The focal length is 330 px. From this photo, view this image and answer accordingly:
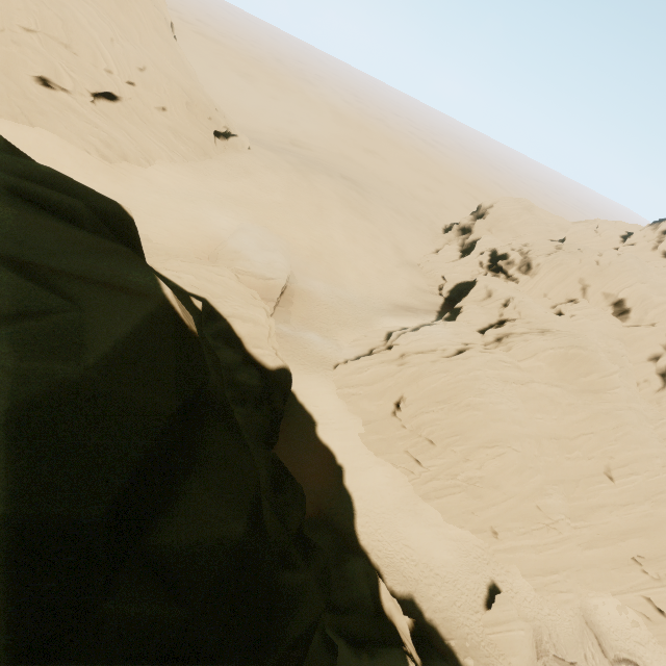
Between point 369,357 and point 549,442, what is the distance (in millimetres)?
18049

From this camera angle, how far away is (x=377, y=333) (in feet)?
133

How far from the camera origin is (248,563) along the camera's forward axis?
3.20 m

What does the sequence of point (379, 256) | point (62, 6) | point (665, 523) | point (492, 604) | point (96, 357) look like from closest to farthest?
point (96, 357) < point (492, 604) < point (665, 523) < point (62, 6) < point (379, 256)

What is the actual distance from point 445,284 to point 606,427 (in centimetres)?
3156

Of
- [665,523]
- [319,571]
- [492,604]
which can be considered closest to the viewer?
[319,571]

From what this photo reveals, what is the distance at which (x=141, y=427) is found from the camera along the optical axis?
217cm

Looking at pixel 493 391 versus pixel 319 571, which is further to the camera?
pixel 493 391

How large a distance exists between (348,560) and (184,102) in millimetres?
54545

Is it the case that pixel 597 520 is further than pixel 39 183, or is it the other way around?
pixel 597 520

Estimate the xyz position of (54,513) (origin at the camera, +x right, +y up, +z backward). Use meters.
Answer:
(-1.37, -0.89, -1.64)

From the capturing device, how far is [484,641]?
25688 mm

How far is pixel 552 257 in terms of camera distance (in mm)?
46375

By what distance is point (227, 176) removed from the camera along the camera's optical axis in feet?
150

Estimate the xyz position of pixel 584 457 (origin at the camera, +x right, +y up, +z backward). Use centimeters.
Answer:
(2378, -1177, -3152)

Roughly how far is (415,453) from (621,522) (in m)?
18.8

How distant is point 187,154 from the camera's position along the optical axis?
4428 cm

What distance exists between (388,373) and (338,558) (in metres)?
15.7

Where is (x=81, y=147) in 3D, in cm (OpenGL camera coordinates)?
(-2715, 2006, -3597)

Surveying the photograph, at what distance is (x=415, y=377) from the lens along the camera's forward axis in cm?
3116

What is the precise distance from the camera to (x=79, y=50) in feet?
113

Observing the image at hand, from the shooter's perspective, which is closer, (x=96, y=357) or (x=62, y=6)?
(x=96, y=357)

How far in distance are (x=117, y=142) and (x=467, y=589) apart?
57.1 meters
